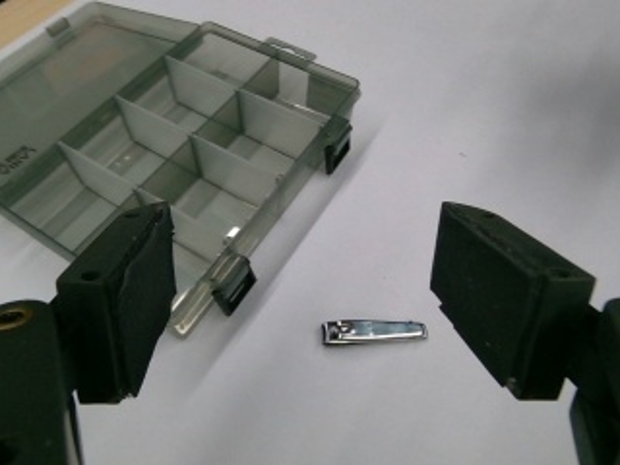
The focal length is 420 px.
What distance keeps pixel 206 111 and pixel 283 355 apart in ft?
0.610

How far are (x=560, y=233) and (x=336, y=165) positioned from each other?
149 mm

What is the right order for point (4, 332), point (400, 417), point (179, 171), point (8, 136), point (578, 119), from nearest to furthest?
point (4, 332) < point (400, 417) < point (179, 171) < point (8, 136) < point (578, 119)

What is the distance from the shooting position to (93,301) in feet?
0.215

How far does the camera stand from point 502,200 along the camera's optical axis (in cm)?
28.8

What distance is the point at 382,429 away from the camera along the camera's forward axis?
0.681 feet

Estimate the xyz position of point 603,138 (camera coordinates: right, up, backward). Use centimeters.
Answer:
(21.6, 6.9, -32.5)

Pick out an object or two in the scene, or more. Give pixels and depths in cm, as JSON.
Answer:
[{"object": "small metal nail clipper", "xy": [372, 332], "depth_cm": 22.9}, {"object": "open smoky-grey compartment box", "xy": [279, 206], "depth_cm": 25.5}]

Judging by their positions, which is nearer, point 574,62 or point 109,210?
point 109,210

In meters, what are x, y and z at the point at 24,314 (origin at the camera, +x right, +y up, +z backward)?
(-0.046, -0.013, -0.064)

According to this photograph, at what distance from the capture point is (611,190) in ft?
0.979

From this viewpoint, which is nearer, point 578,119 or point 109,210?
point 109,210

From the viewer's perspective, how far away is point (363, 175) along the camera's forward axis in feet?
0.958

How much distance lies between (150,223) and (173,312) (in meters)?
0.114

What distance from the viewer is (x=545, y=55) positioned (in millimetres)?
375

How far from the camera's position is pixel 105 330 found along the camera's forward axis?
0.067 metres

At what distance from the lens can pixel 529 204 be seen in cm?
28.8

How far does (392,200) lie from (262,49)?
0.140m
